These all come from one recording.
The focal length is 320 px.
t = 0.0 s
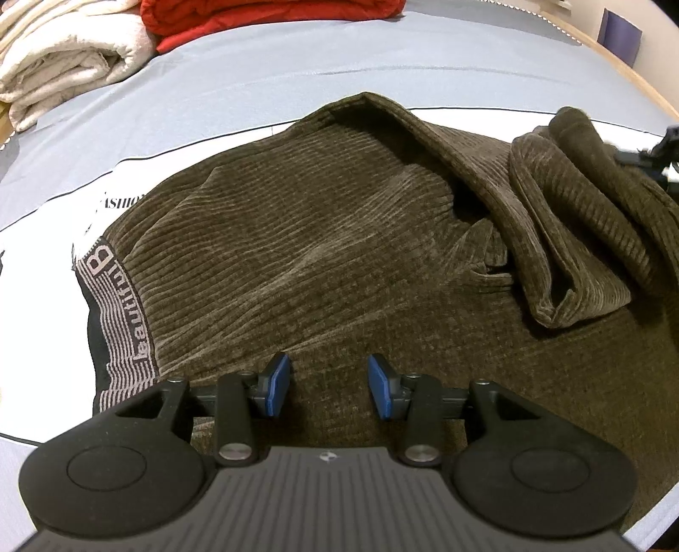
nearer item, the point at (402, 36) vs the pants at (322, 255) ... The pants at (322, 255)
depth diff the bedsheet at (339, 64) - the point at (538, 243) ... 21cm
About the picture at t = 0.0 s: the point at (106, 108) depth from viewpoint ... 41cm
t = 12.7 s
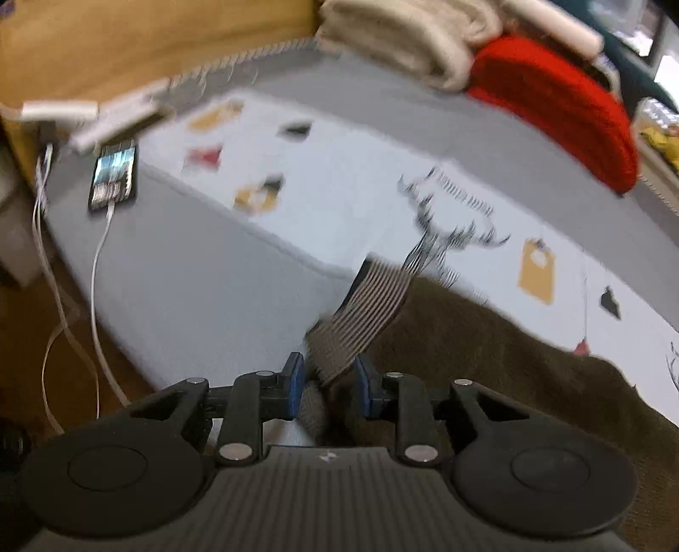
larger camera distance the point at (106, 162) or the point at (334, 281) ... The point at (106, 162)
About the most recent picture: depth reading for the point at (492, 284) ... 36cm
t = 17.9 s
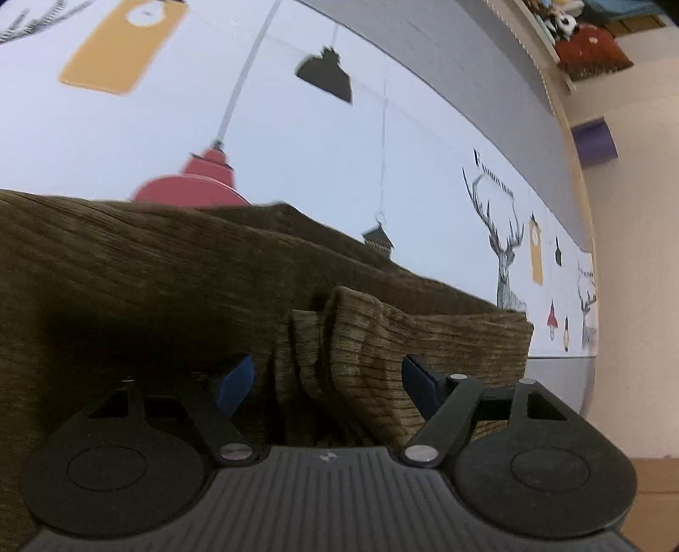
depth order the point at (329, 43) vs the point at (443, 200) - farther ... The point at (443, 200)
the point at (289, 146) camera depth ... 22cm
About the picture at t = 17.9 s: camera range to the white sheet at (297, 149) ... 22cm
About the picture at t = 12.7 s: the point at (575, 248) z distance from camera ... 43cm
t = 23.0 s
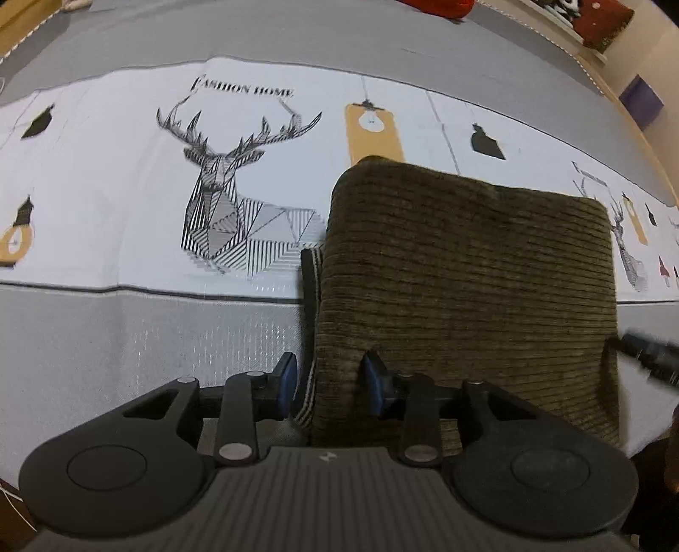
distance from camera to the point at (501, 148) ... 35cm
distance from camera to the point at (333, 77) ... 34cm
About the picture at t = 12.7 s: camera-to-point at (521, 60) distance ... 53cm
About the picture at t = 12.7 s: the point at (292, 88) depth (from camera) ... 60cm
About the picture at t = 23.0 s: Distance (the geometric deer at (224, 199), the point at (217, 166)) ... 4cm
